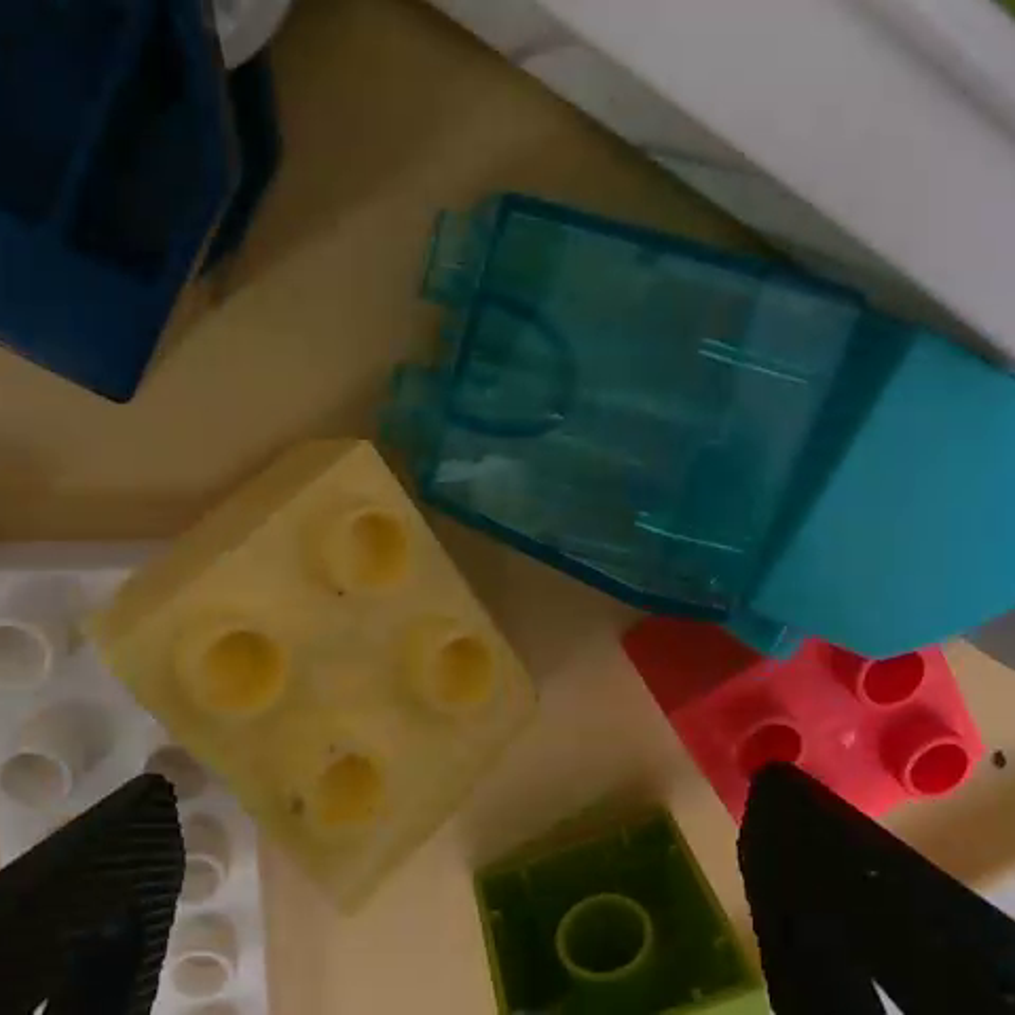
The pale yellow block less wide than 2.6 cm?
no
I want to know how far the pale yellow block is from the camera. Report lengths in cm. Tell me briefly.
Approximately 8.7 cm.
